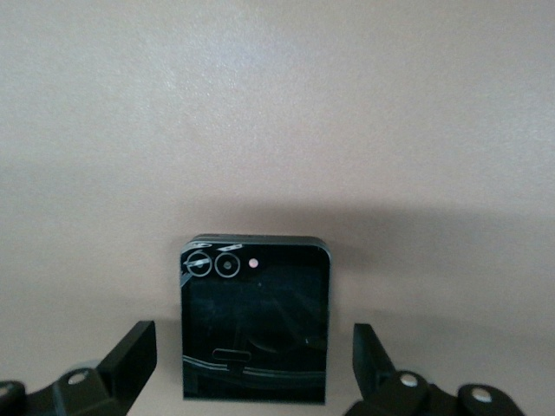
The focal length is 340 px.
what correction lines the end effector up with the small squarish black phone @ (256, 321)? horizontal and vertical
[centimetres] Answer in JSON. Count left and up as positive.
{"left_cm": 0.0, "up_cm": 0.7}

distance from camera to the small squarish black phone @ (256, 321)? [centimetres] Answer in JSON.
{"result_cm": 15.9}

